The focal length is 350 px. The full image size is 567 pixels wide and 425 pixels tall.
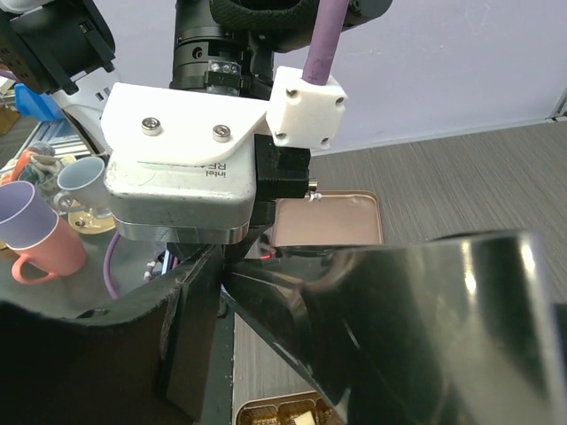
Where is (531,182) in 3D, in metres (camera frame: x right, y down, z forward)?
(0.435, -0.052, 0.606)

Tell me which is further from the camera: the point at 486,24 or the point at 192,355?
the point at 486,24

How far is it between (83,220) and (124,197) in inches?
26.33

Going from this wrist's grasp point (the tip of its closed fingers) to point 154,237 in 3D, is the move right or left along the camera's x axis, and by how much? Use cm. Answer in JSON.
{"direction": "left", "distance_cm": 3.8}

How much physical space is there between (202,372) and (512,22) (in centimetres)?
77.8

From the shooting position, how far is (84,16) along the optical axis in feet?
1.085

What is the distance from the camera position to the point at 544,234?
0.538 meters

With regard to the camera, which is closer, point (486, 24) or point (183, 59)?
point (183, 59)

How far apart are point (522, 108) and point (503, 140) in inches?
5.35

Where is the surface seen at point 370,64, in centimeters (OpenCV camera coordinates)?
(16.4, -28.3, 65.9)

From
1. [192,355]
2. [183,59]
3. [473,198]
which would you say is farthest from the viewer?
[473,198]

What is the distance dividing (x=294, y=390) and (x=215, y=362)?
1.272 ft

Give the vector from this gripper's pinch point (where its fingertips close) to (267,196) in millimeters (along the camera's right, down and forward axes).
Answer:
(-2, -23, -41)

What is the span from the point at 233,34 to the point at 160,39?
0.523m

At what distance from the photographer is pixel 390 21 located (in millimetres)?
601

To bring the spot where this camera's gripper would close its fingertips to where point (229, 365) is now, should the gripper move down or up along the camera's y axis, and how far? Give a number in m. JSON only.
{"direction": "down", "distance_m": 0.189}

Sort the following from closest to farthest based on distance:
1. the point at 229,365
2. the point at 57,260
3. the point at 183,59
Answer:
the point at 183,59, the point at 229,365, the point at 57,260

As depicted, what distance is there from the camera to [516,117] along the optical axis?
2.521 feet

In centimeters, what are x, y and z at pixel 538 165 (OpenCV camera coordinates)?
(46.6, -8.6, 63.2)

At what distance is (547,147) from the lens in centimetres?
65.7

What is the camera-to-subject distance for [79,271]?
60.9 cm

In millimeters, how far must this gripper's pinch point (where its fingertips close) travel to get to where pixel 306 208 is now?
488

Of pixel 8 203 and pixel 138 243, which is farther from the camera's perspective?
pixel 138 243

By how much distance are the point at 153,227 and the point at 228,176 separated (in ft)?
0.091

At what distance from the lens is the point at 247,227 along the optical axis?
112 mm

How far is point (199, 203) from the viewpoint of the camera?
9.7 cm

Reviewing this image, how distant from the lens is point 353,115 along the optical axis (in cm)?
74.3
